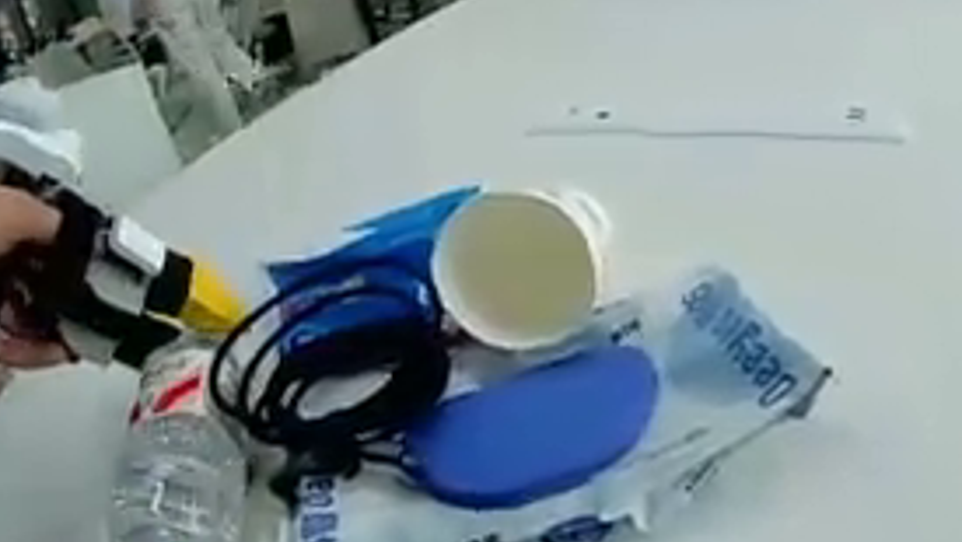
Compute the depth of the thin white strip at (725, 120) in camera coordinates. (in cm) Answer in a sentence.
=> Measured from the camera, the thin white strip at (725, 120) is 56 centimetres away.
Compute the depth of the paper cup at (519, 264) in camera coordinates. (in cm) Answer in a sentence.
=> Measured from the camera, the paper cup at (519, 264) is 33 centimetres away.
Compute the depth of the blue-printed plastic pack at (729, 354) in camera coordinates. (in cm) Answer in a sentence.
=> Measured from the camera, the blue-printed plastic pack at (729, 354) is 31 centimetres away.
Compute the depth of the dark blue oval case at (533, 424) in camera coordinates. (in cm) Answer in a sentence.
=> Measured from the camera, the dark blue oval case at (533, 424) is 31 centimetres away.
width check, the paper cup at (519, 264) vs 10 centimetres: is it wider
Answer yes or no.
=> No
